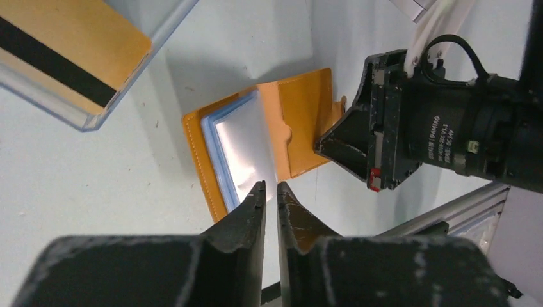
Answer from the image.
The nearer to the camera, of the point at <104, 142> and the point at <303, 121>, is the point at <104, 142>.
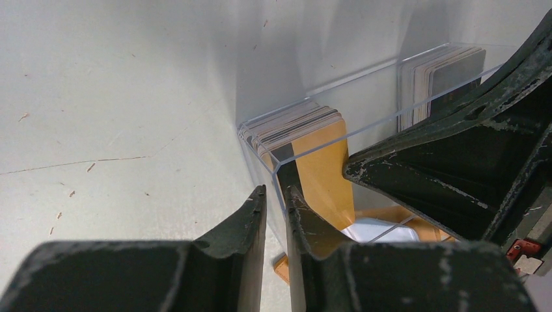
The nearer to the camera, of the point at <105, 76> and the point at <131, 168>, is the point at <105, 76>.
